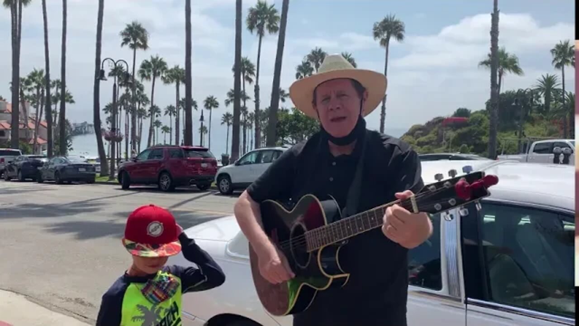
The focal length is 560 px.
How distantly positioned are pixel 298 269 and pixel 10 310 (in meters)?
4.43

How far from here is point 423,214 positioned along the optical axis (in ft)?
6.09

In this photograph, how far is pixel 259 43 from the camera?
45375 mm

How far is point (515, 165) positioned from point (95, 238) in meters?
8.21

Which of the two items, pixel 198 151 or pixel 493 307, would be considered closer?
pixel 493 307

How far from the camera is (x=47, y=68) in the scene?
126ft

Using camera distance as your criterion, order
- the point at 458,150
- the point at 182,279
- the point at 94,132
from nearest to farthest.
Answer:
the point at 182,279 < the point at 94,132 < the point at 458,150

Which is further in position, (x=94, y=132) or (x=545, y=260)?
(x=94, y=132)

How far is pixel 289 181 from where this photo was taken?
2541mm

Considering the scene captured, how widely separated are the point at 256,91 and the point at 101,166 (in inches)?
861

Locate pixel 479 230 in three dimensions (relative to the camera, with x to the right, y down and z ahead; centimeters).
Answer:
(88, 32, 261)

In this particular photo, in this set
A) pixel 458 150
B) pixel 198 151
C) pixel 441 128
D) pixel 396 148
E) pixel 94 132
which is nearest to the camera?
pixel 396 148

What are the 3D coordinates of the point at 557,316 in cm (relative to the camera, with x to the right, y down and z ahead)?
(112, 64, 233)

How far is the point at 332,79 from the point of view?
242cm

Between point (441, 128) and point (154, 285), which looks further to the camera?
point (441, 128)

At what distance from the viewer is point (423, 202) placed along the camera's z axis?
183 centimetres

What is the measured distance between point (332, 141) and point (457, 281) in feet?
2.85

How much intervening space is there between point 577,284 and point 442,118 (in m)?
64.7

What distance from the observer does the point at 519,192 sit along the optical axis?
2535 millimetres

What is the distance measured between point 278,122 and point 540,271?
3986cm

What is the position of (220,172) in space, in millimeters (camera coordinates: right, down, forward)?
(-2357, 319, 19250)

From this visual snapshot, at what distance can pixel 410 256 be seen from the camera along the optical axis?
109 inches

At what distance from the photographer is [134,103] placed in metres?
58.5
